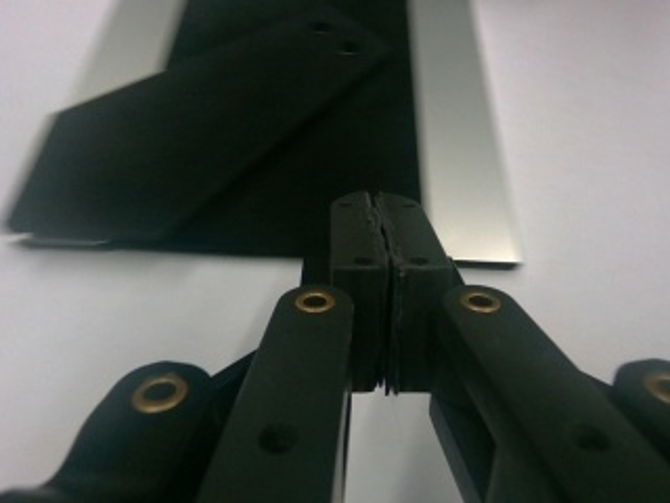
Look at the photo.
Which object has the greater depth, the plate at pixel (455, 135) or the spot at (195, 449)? The plate at pixel (455, 135)
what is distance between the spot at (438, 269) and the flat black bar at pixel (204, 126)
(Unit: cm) 11.2cm
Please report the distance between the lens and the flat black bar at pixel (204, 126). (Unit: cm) 15.9cm
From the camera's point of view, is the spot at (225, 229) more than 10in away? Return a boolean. False
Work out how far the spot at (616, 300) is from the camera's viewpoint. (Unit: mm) 143mm
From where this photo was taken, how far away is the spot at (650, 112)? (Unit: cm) 18.6cm
